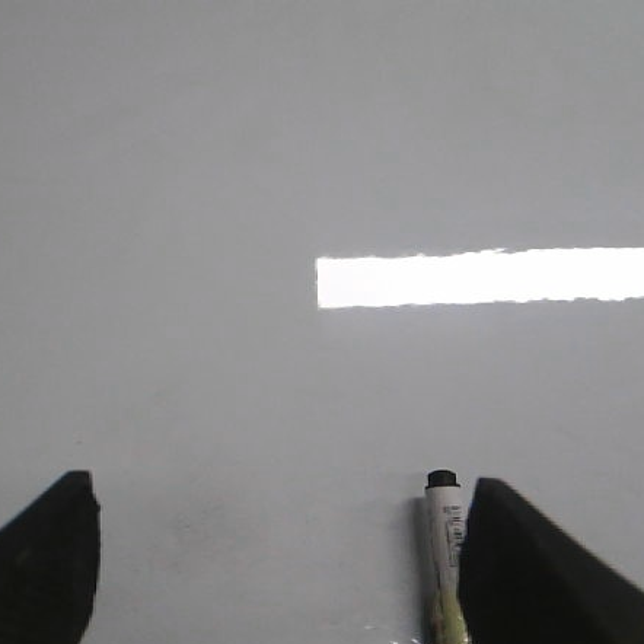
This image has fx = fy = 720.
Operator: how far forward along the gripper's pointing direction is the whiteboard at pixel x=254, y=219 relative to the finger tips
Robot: 0.293 meters
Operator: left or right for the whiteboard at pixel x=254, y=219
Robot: Left
